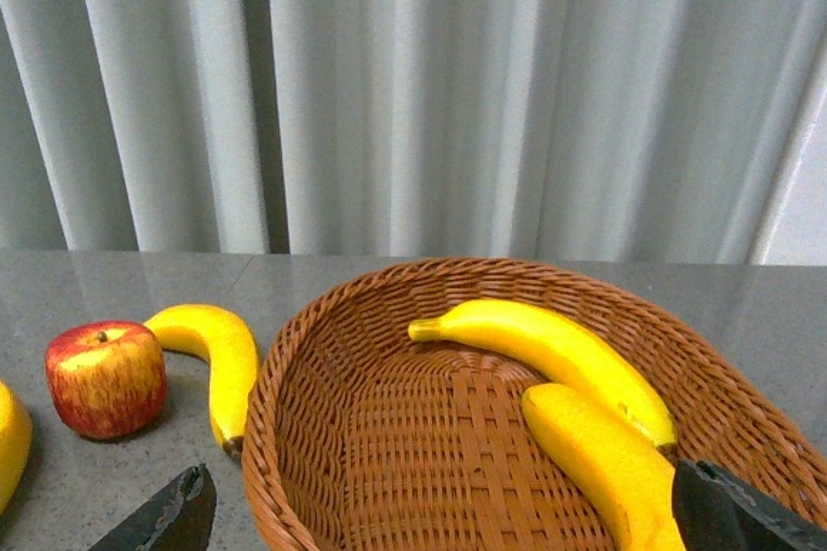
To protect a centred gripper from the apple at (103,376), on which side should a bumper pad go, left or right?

left

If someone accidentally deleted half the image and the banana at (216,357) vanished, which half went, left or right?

left

